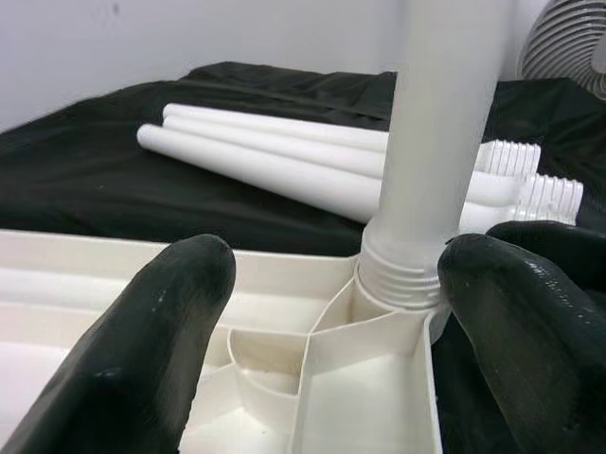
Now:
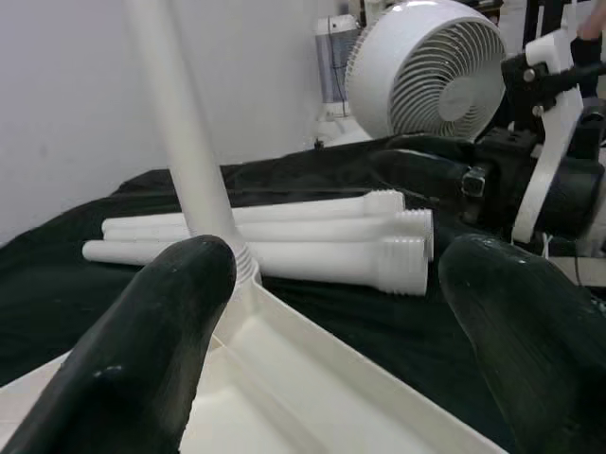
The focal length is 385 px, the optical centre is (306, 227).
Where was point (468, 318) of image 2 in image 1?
on the gripper
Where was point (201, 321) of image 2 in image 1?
on the gripper
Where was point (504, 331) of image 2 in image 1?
on the gripper
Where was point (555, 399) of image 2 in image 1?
on the gripper
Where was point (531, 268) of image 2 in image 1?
on the gripper
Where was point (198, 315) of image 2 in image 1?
on the gripper
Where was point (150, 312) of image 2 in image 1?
on the gripper
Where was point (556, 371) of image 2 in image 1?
on the gripper
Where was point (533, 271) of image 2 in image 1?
on the gripper
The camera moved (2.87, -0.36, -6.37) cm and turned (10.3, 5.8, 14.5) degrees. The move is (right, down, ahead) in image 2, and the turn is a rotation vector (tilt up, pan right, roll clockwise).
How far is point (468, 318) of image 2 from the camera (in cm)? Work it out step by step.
Same point in image 1: it moves with the camera, so can't triangulate
Depth ≈ 8.9 cm
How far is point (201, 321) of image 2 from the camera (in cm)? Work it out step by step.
Same point in image 1: it moves with the camera, so can't triangulate
Depth ≈ 7.6 cm
